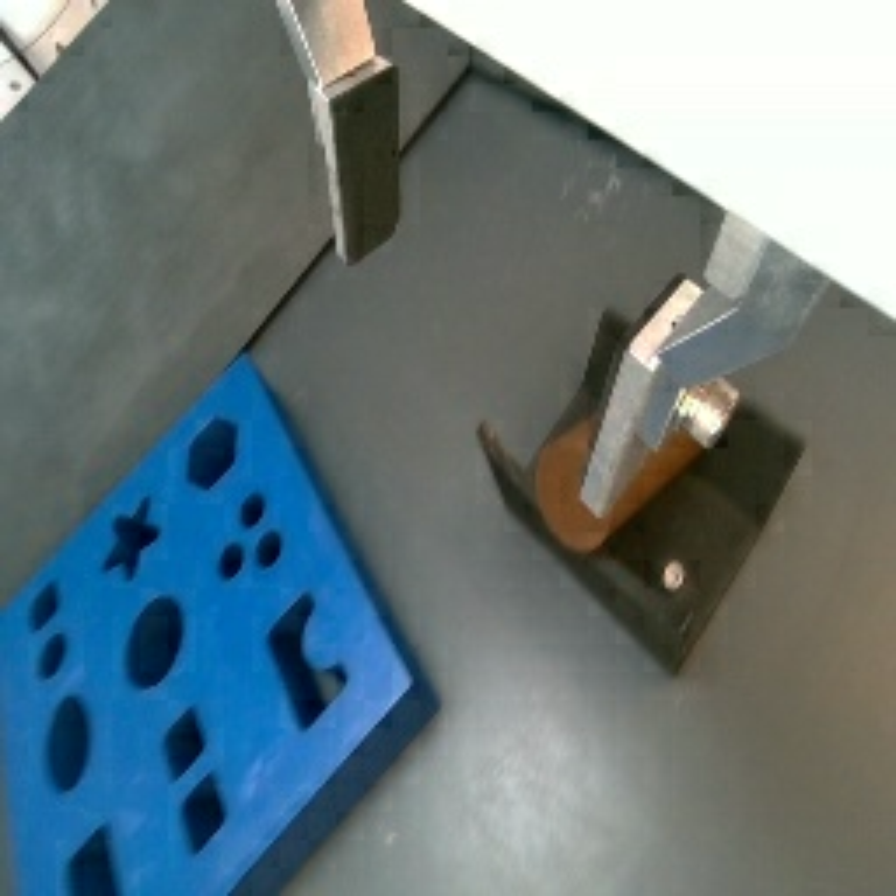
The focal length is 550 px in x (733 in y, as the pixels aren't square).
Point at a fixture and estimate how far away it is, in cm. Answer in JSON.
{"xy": [677, 526], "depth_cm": 30.1}
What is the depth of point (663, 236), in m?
0.380
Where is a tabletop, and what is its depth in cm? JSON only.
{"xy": [488, 666], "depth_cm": 31.4}
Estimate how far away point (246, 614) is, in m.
0.318
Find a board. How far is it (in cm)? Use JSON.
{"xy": [204, 649], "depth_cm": 31.8}
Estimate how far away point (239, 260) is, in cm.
45.7
